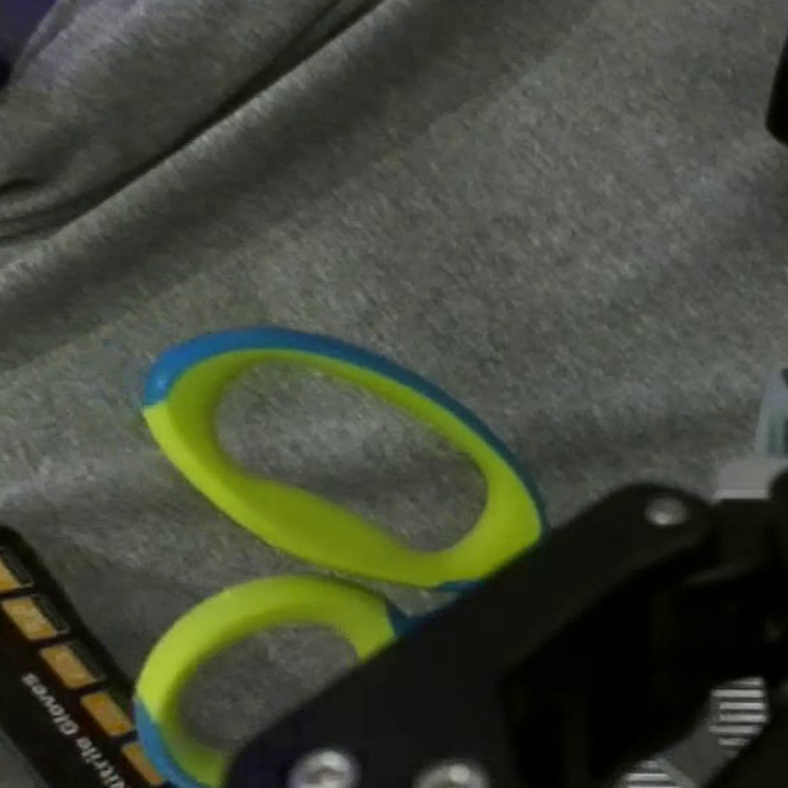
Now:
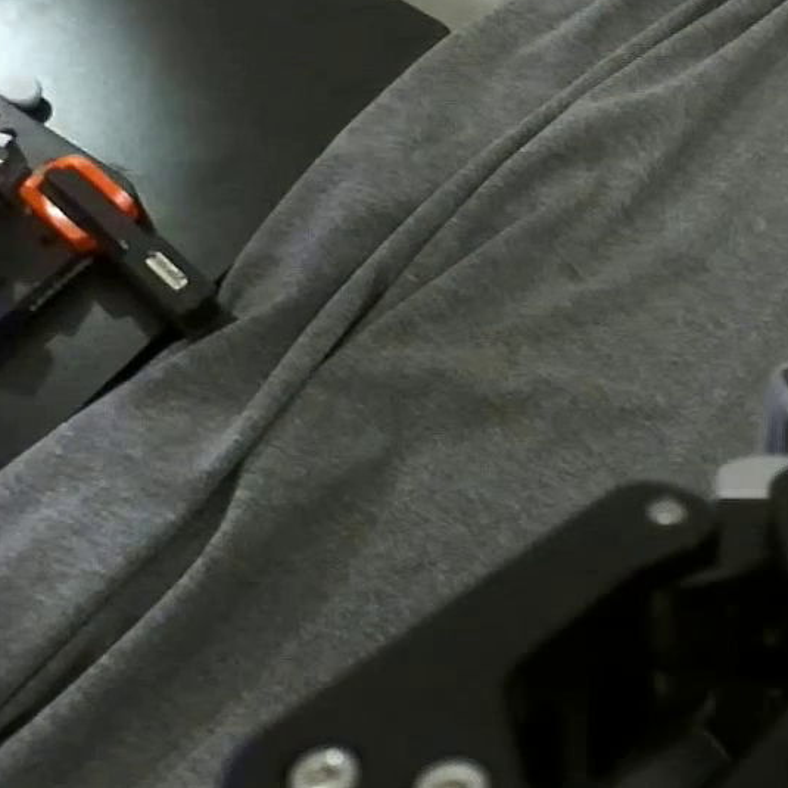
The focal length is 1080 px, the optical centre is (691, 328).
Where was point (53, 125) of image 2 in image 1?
out of view
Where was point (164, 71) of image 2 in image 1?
out of view
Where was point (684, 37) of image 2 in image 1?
out of view
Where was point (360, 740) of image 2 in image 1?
on the gripper
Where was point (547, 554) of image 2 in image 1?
on the gripper
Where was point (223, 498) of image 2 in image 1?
out of view
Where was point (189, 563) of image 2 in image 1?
out of view
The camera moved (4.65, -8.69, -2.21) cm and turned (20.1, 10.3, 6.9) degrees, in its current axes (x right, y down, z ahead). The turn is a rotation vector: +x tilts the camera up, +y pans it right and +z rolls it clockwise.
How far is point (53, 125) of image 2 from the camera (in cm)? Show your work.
Same point in image 1: out of view, so can't triangulate
Depth ≈ 46.4 cm
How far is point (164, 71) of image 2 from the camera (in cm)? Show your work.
Same point in image 1: out of view, so can't triangulate
Depth ≈ 48.6 cm
